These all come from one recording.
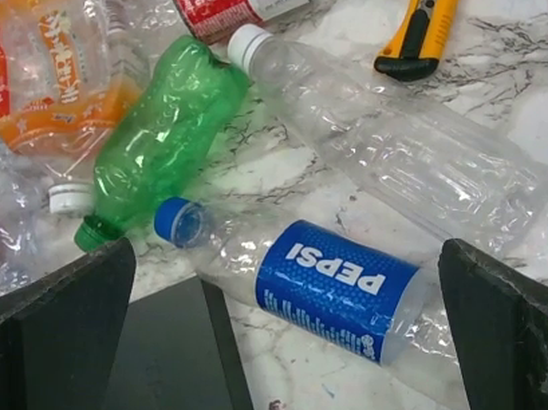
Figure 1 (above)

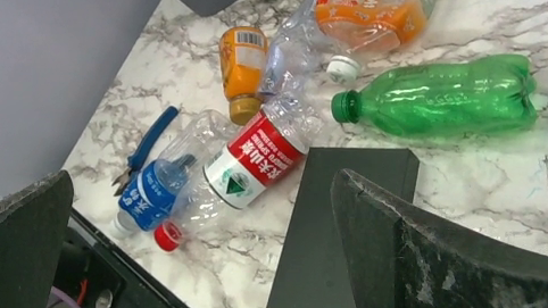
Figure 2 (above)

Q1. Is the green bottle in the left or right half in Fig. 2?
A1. Right

